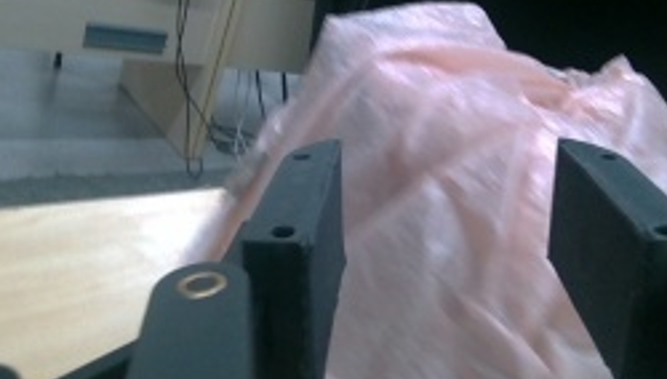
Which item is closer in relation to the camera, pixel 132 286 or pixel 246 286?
pixel 246 286

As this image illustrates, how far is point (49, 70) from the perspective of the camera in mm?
2093

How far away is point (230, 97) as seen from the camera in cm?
216.3

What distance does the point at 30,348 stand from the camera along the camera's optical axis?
398 mm

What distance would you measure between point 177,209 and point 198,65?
4.051ft

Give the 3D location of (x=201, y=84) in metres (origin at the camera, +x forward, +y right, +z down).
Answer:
(1.782, -0.393, -0.321)

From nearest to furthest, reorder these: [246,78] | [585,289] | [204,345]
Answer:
1. [204,345]
2. [585,289]
3. [246,78]

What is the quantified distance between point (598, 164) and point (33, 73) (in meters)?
2.251

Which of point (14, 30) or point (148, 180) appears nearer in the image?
point (14, 30)

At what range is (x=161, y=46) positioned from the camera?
162.7 centimetres

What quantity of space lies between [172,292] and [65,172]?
1697 millimetres

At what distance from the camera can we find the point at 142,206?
56.6 cm

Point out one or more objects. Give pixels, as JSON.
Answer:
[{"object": "bag", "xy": [465, 185]}]

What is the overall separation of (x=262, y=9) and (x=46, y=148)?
2.367 ft

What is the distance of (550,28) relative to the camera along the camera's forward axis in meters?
1.277

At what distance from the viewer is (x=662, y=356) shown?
75 millimetres

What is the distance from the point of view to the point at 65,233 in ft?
1.643

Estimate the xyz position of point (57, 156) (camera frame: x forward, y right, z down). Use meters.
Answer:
(1.671, -0.755, -0.095)
